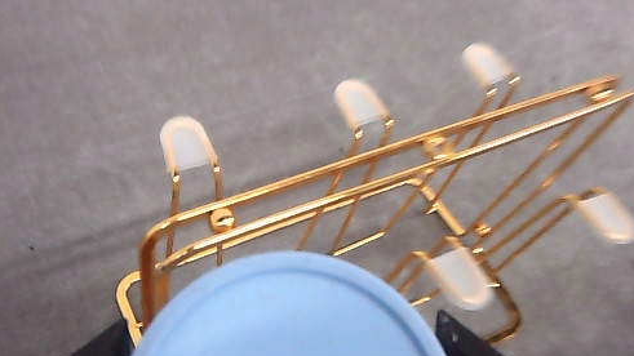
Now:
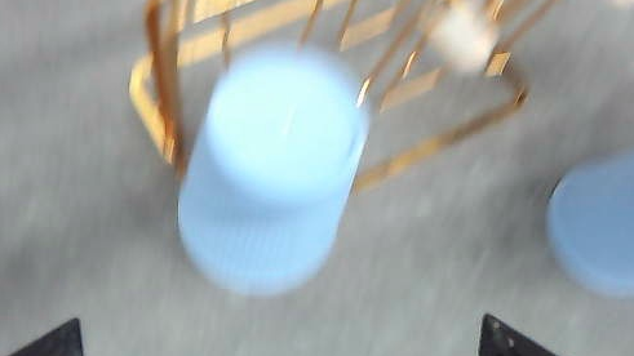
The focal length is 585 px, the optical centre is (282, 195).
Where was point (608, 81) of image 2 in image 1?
[602, 309]
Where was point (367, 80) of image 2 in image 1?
hidden
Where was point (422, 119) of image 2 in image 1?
hidden
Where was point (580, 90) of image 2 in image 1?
[575, 318]
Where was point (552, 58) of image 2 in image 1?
[542, 284]
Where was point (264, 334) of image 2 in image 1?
out of view
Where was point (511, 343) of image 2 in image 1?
on the gripper
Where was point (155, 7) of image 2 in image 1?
[156, 241]
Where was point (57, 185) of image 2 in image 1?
out of view
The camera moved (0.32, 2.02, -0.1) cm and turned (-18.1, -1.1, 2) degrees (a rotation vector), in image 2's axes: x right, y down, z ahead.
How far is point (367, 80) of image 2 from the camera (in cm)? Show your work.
In image 1: hidden, so can't triangulate
Depth: about 38.5 cm
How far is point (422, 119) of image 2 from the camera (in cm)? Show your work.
In image 1: hidden, so can't triangulate
Depth: about 38.6 cm
